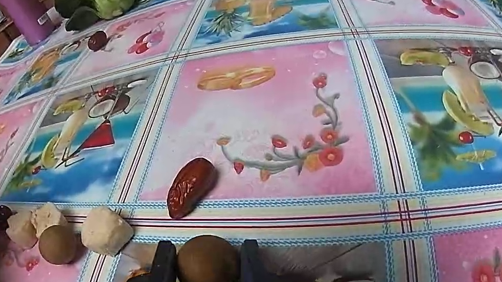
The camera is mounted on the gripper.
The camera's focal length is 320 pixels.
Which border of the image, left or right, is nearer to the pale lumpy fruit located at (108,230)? left
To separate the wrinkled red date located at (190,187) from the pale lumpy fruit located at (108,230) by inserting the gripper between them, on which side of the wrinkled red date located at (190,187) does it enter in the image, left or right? left
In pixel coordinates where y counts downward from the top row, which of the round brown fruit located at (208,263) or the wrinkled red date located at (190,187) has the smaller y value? the wrinkled red date
